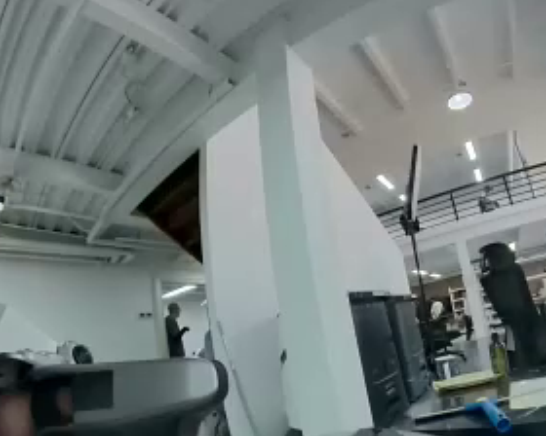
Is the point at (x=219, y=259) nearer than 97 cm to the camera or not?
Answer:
no
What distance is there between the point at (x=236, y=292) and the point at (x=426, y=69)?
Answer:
approx. 5750 mm
